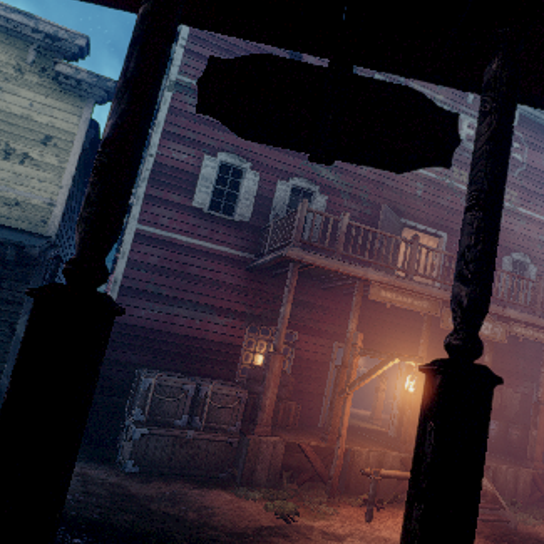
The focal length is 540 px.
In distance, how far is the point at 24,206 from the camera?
12770mm

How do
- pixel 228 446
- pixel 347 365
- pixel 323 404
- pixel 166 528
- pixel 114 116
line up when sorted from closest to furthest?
pixel 114 116 < pixel 166 528 < pixel 228 446 < pixel 347 365 < pixel 323 404

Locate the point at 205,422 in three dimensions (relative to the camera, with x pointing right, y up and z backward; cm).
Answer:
(-127, -300, -1105)

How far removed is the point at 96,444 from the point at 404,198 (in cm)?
1039

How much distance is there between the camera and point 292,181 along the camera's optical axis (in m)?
14.8

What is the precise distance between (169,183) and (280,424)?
21.3ft

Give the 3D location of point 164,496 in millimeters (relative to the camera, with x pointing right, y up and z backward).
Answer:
(-1713, -3728, -9320)

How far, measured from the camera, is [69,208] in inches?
584

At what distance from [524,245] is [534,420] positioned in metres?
6.36

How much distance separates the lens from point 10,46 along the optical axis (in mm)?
13005

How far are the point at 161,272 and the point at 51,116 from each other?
14.0 ft

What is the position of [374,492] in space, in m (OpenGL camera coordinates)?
(1.87, -4.00, -9.54)

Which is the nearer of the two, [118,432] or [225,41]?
[118,432]

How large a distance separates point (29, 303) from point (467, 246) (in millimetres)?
9840

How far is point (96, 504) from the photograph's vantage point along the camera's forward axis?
836 centimetres

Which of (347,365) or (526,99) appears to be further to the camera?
(347,365)

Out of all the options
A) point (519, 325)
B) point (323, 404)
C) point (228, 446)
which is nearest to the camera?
point (228, 446)

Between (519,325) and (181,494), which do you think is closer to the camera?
(181,494)

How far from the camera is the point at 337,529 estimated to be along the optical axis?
873 cm

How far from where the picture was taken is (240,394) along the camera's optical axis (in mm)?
11269

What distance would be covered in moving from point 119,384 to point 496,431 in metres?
10.7

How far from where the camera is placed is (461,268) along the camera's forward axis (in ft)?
9.11

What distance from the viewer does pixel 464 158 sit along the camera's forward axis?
54.9 ft
